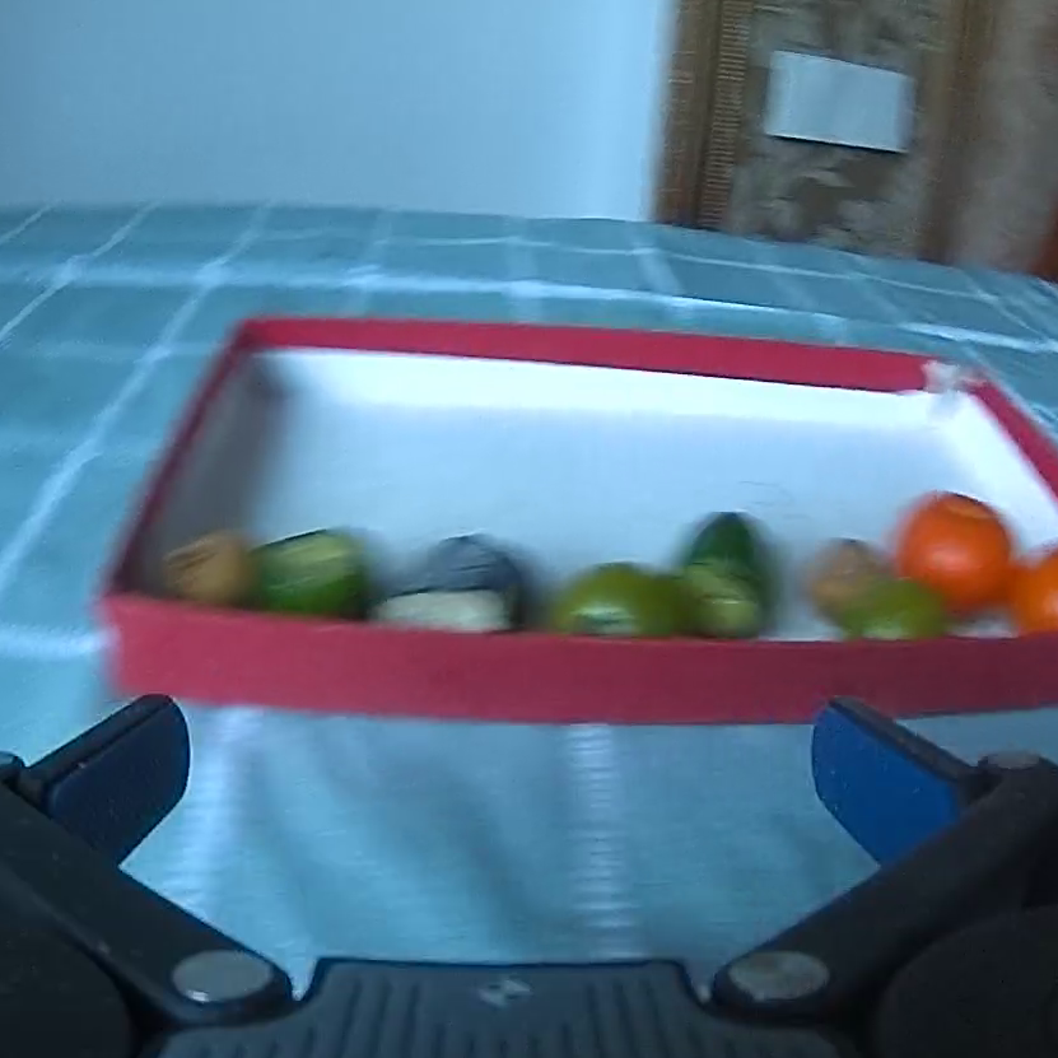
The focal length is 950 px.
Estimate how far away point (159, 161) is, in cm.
80.0
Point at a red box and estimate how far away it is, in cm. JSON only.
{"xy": [568, 444], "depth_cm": 36.1}
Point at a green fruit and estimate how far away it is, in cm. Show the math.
Location: (618, 600)
Endpoints: (558, 597), (689, 601)
Apparent span = √((689 - 558)² + (601 - 597)²) = 131 px
Actual span ≈ 3.5 cm
Depth = focal length · actual span / apparent span = 950 · 3.5 / 131 = 25.4 cm
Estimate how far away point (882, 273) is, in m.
0.647
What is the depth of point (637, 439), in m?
0.367
